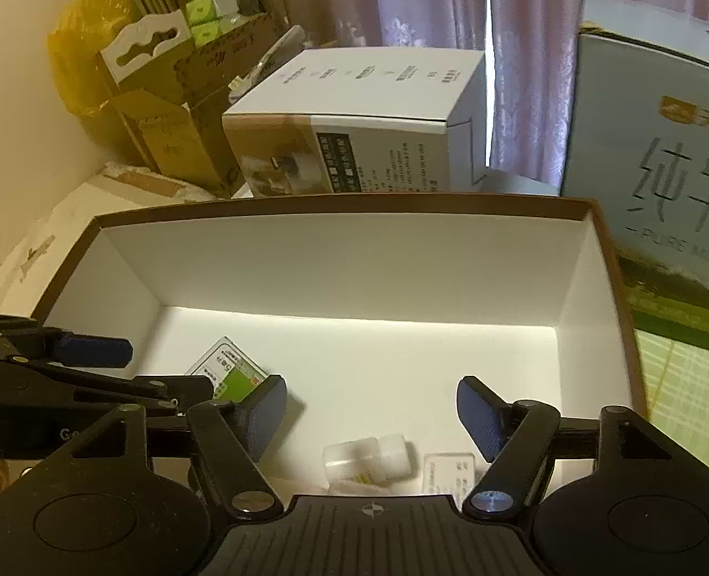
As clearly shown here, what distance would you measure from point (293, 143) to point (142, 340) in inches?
8.38

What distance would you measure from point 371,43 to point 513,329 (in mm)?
1270

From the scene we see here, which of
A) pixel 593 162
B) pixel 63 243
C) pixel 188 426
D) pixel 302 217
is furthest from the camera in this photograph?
pixel 63 243

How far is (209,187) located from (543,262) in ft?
3.217

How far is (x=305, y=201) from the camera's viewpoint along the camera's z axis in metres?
0.225

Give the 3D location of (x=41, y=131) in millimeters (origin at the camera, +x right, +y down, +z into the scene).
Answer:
(-1111, -546, 1042)

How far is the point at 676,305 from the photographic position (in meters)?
0.211

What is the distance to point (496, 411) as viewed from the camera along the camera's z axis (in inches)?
3.90

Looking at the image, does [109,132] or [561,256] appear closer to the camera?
[561,256]

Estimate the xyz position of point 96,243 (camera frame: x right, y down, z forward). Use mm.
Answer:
(-201, -35, 271)

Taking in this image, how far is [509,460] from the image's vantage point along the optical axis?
0.068 metres

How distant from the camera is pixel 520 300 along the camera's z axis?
0.813 feet

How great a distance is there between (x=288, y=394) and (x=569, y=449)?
0.740 ft

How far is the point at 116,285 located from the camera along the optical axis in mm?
295

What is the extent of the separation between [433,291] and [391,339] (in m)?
0.050

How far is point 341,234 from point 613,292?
5.89 inches

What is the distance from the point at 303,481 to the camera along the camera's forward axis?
0.238 meters

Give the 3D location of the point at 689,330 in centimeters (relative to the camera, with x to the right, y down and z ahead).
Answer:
(23.9, 3.1, 21.8)

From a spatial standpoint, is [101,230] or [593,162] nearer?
[593,162]

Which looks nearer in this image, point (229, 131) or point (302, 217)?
point (302, 217)

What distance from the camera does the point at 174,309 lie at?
0.348 m

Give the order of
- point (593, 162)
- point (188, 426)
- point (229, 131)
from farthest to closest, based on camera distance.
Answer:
point (229, 131), point (593, 162), point (188, 426)

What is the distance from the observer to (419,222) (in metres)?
0.216
